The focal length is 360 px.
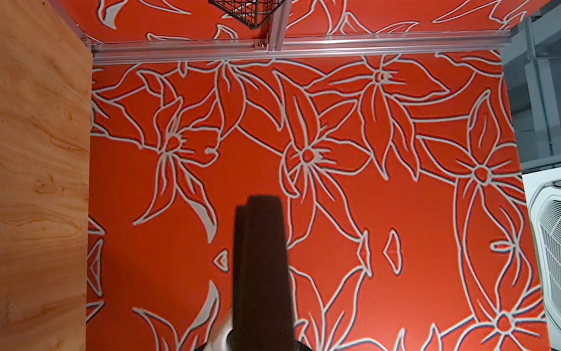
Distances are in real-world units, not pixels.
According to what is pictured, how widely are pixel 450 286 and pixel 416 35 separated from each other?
0.518 m

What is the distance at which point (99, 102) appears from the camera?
778mm

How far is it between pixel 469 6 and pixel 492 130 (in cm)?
26.6

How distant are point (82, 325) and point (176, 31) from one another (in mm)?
568

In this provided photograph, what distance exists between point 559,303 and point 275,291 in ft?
8.507

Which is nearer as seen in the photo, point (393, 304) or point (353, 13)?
point (353, 13)

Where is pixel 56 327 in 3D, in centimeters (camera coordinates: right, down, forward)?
(-34.7, 21.9, 53.9)

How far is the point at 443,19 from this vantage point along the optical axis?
79.2cm

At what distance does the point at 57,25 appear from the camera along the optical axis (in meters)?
0.567

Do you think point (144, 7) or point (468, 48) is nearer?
point (144, 7)

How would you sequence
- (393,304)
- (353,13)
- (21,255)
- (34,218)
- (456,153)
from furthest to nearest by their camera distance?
(456,153)
(393,304)
(353,13)
(34,218)
(21,255)

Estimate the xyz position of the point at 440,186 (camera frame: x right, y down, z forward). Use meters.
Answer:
(0.347, 0.021, 0.833)

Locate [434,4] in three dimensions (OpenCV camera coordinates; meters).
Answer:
(0.299, -0.316, 0.733)

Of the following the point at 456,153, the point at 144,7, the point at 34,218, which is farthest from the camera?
the point at 456,153

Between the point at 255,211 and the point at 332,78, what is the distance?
792 millimetres

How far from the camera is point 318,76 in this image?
83.8cm

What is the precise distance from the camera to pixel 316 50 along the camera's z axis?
0.836 meters

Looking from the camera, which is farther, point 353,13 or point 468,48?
point 468,48

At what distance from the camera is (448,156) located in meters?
0.844

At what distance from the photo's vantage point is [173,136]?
78.8 centimetres

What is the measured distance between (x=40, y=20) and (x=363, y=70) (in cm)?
64.8

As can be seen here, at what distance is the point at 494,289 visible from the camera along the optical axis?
81.6 centimetres

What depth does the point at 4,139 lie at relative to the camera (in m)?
0.424
